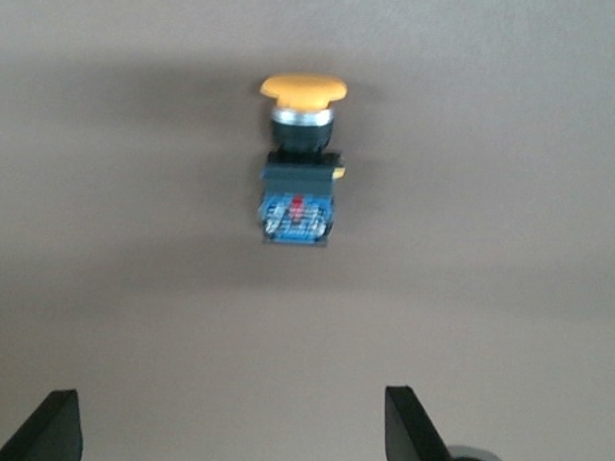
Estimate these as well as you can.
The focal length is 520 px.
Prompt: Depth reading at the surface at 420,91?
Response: 255 mm.

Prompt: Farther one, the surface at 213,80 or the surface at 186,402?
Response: The surface at 186,402.

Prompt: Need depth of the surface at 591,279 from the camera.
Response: 293 mm.

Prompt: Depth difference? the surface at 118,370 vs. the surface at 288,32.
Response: 72 mm.

